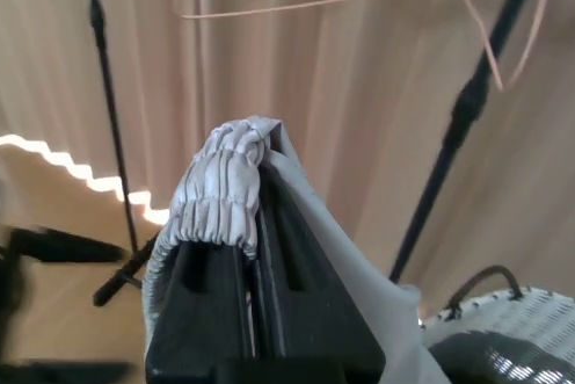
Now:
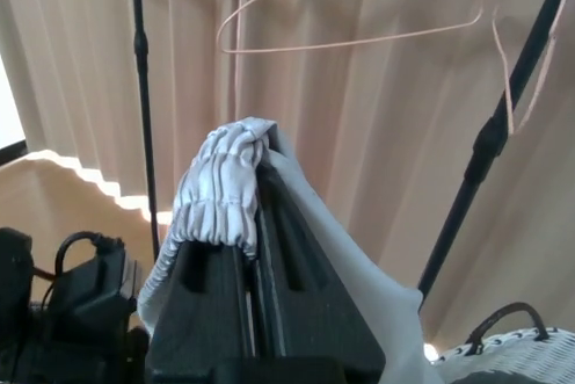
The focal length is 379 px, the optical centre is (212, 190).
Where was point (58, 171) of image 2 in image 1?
[24, 155]
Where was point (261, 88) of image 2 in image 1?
[229, 57]
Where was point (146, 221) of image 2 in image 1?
[120, 202]
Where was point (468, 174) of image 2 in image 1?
[446, 141]
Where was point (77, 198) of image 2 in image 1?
[47, 183]
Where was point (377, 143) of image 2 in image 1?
[352, 109]
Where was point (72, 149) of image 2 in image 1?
[38, 132]
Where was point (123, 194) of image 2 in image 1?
[95, 176]
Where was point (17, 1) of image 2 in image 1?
out of view
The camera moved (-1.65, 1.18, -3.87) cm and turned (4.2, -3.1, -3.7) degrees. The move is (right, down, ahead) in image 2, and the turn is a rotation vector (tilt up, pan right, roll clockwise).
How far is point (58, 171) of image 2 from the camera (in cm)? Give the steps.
In image 1: (24, 155)
Lens distortion: small
Without the rotation = (24, 155) rotated by (-4.2, 3.1, 3.7) degrees = (51, 172)
Shift in x = 51 - 58 = -7 px, too small to triangulate
Estimated depth: about 195.5 cm
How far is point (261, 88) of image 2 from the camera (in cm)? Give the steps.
In image 1: (229, 57)
Lens distortion: small
Without the rotation = (229, 57) rotated by (-4.2, 3.1, 3.7) degrees = (257, 89)
Shift in x = 257 - 261 = -4 px, too small to triangulate
Estimated depth: about 102.3 cm
